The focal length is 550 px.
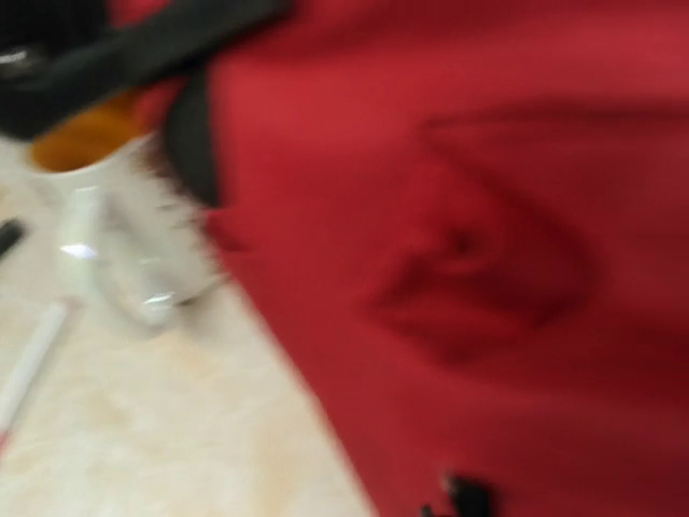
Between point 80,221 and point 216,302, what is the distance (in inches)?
4.33

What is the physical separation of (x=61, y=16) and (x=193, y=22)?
4.4cm

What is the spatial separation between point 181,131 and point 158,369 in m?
0.231

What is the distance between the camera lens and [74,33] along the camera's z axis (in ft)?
0.358

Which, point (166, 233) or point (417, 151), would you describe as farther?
point (166, 233)

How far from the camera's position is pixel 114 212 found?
241 mm

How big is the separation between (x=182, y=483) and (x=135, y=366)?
0.253 ft

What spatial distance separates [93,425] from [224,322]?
95 millimetres

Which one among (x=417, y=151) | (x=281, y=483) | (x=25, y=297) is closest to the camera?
(x=417, y=151)

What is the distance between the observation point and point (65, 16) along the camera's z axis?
10.6cm

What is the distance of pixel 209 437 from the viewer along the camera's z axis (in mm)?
272

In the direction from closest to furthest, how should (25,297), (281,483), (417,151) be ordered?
(417,151) → (281,483) → (25,297)

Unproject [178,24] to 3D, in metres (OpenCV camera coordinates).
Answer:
(-0.026, -0.038, 0.084)

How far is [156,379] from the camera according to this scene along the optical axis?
296 millimetres

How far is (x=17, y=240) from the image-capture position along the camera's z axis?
38.1cm

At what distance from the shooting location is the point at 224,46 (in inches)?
3.47

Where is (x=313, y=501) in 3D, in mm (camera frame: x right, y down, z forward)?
(-12, 115, 247)

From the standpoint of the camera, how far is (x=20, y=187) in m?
0.418

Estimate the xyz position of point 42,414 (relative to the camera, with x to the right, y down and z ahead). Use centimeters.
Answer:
(-17.4, 9.1, 29.3)

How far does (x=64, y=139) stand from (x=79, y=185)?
0.045 metres

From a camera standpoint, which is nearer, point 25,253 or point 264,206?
point 264,206

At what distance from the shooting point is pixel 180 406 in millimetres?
285

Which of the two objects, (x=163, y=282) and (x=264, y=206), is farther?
(x=163, y=282)
